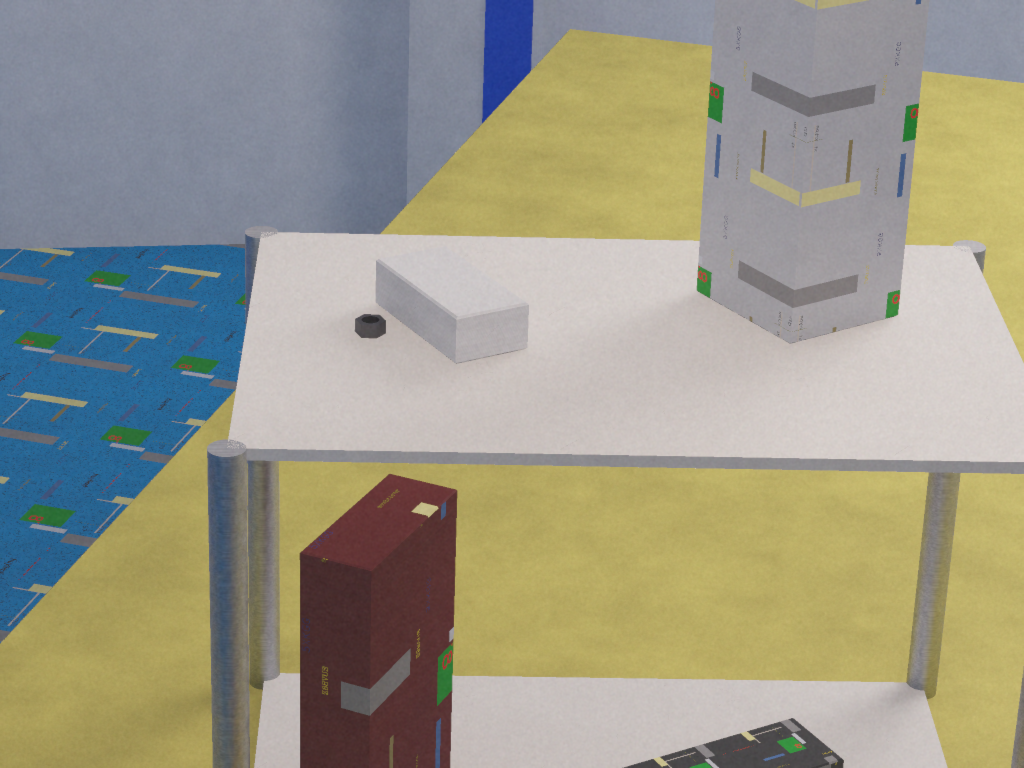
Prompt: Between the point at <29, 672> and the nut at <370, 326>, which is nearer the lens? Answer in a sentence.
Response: Of the nut at <370, 326> and the point at <29, 672>, the one in front from the camera's view is the nut at <370, 326>.

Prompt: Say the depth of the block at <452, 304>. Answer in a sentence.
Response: From where the picture was taken, the block at <452, 304> is about 1.3 meters away.

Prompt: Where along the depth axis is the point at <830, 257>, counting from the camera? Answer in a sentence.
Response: The estimated depth of the point at <830, 257> from the camera is 1.3 meters.

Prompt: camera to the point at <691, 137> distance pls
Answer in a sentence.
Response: The point at <691, 137> lies at roughly 2.3 meters from the camera.

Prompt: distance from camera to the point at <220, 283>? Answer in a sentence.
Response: From the viewpoint of this photo, the point at <220, 283> is 3.7 meters away.

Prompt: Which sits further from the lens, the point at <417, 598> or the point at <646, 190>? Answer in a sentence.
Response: In this photo, of the point at <646, 190> and the point at <417, 598>, the more distant one is the point at <646, 190>.

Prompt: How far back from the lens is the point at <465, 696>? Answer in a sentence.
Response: The point at <465, 696> appears at a camera distance of 1.5 meters.

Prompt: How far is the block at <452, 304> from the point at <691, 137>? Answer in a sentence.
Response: The distance from the block at <452, 304> to the point at <691, 137> is 1.1 meters.

